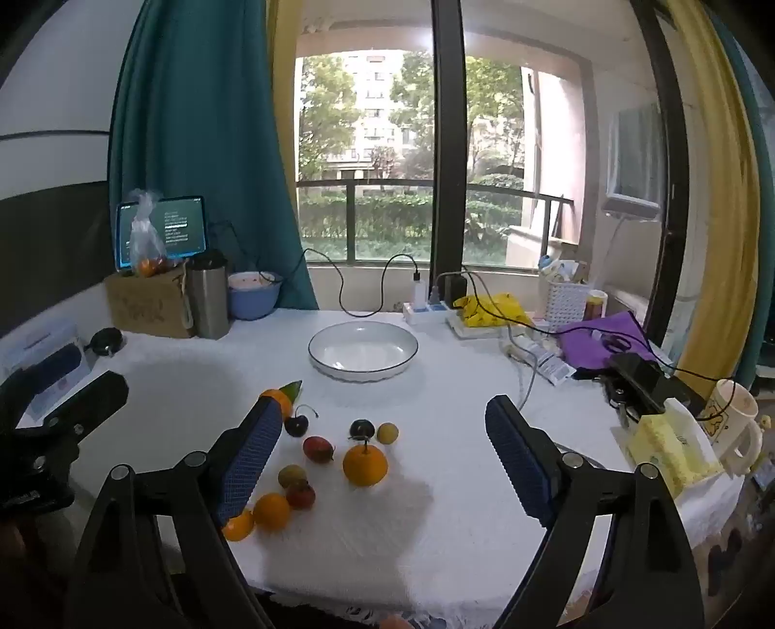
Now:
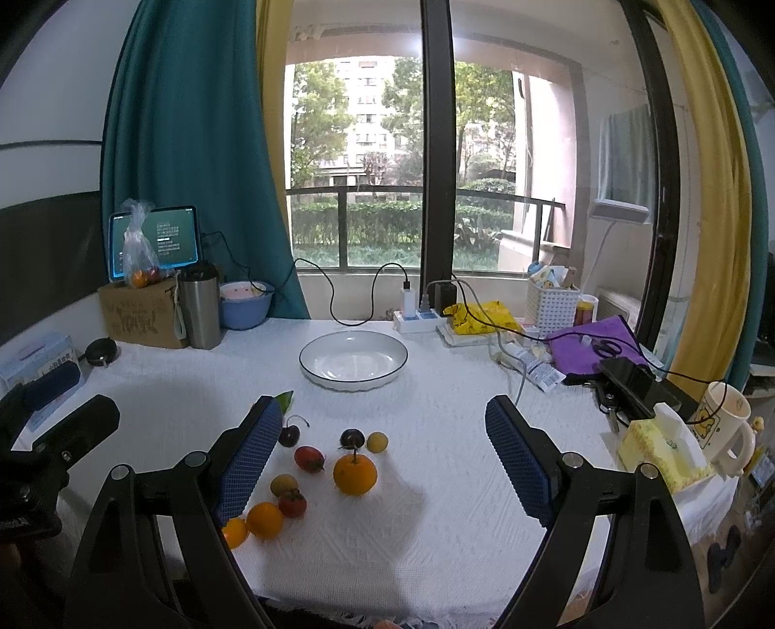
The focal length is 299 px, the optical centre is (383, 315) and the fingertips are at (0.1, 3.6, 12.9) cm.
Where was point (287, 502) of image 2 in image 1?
[295, 493]
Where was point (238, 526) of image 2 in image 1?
[244, 517]
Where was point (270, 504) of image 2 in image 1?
[277, 495]
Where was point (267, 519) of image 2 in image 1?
[274, 511]
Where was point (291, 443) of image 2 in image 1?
[299, 433]
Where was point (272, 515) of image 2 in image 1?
[280, 506]
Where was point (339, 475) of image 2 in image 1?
[349, 466]
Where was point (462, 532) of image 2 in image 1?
[474, 525]
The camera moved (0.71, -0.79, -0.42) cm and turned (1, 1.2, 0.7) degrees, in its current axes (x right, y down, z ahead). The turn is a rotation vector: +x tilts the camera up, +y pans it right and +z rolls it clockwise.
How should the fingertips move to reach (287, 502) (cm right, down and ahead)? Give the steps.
Same point in image 1: (295, 493)
Lens distortion: too large to triangulate
Depth ~ 22.1 cm
Right of the camera ~ -8.7 cm
Down from the camera ~ 16.9 cm
Offset = (right, down, depth) - fingertips = (-8.7, 16.9, 22.1) - (0.1, 3.6, 12.9) = (-8.8, 13.3, 9.2) cm
Between the fingers? no
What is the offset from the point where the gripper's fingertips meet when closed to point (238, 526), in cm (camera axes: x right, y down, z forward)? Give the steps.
Same point in image 1: (244, 517)
Lens distortion: too large to triangulate
Depth ~ 18.9 cm
Right of the camera ~ -12.6 cm
Down from the camera ~ 18.4 cm
Offset = (right, down, depth) - fingertips = (-12.6, 18.4, 18.9) - (0.1, 3.6, 12.9) = (-12.7, 14.8, 6.0) cm
Between the fingers? no
